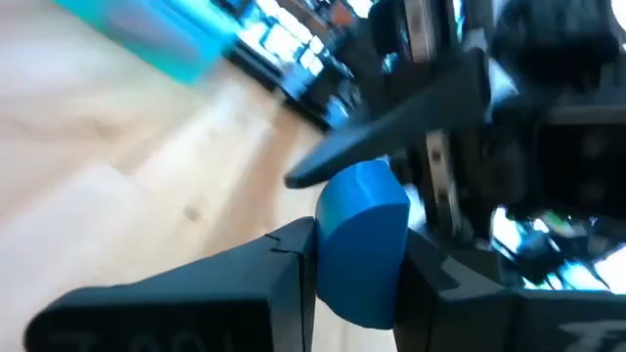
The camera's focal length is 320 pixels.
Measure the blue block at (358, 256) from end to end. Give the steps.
True size ≈ 4.4 cm
Opposite edges: (352, 321), (367, 162)
Size in pixels = √((367 − 352)² + (321 − 162)²) = 160 px
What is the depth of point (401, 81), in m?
0.14
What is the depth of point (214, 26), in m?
0.36
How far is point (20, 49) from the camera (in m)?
0.24
